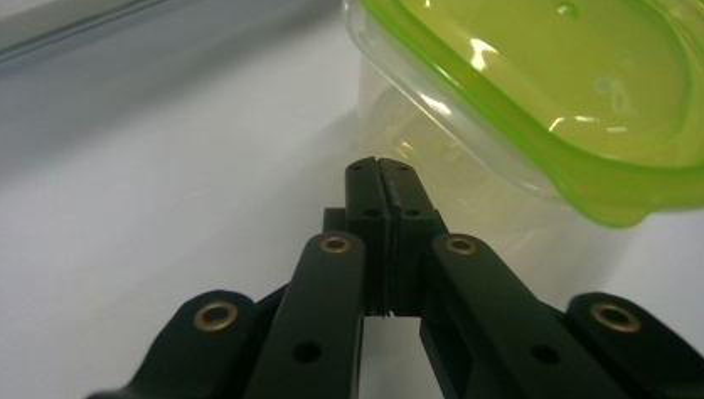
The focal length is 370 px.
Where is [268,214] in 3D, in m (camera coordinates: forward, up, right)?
(0.118, -0.005, -0.027)

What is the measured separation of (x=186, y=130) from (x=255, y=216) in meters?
0.040

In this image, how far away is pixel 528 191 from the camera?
0.131 meters

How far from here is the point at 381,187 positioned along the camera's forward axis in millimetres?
102

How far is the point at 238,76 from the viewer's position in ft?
0.455

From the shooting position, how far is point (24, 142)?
115mm

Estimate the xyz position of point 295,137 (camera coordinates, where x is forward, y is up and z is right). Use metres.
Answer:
(0.132, 0.023, -0.020)

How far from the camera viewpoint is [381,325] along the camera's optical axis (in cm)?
10.9

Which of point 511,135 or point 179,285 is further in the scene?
point 511,135

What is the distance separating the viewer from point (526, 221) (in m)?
0.124

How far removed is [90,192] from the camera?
11.2 cm

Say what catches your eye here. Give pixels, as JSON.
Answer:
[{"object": "green lid", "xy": [541, 79]}]

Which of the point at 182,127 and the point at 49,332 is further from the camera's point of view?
the point at 182,127

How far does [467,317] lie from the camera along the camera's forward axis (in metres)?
0.059

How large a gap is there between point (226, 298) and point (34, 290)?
7.3 centimetres

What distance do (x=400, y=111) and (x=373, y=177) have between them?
0.042m

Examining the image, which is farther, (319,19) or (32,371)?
(319,19)

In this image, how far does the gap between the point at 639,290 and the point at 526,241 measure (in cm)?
4.8
